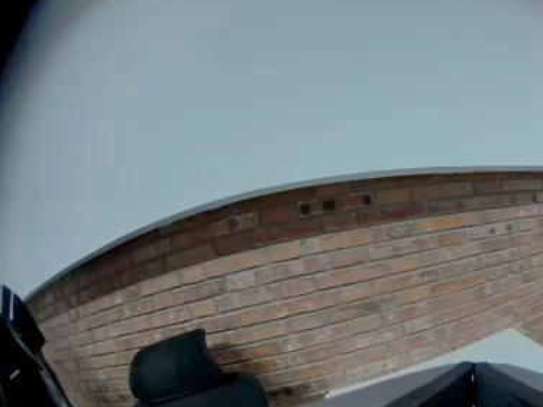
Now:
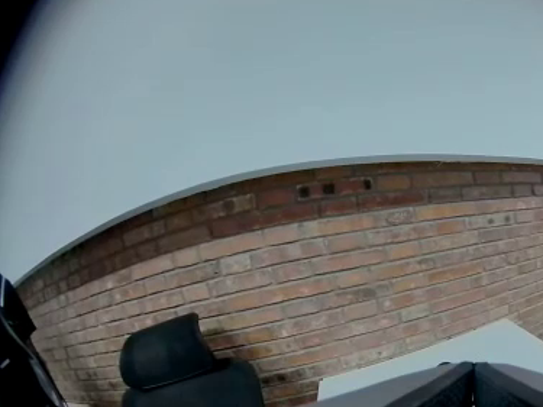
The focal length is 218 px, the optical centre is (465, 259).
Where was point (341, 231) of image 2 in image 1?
[342, 246]
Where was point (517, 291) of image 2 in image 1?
[522, 300]
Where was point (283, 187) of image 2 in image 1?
[284, 205]
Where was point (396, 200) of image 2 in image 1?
[396, 214]
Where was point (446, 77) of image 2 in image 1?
[441, 89]
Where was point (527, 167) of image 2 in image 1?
[528, 174]
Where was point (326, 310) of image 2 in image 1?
[330, 324]
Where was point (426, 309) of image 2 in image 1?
[430, 321]
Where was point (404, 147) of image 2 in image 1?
[401, 161]
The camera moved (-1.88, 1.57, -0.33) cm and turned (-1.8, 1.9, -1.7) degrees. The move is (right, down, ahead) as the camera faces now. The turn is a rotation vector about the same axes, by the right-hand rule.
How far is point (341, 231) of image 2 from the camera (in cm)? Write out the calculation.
In image 1: (342, 246)
Lens distortion: too large to triangulate
Depth ≈ 63.1 cm
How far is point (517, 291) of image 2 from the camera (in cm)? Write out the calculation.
In image 1: (522, 300)
Lens distortion: small
Without the rotation = (522, 300) rotated by (1.8, -1.9, 1.7) degrees = (513, 294)
Parallax in x = 513 - 517 = -4 px, too small to triangulate
Depth ≈ 101.1 cm
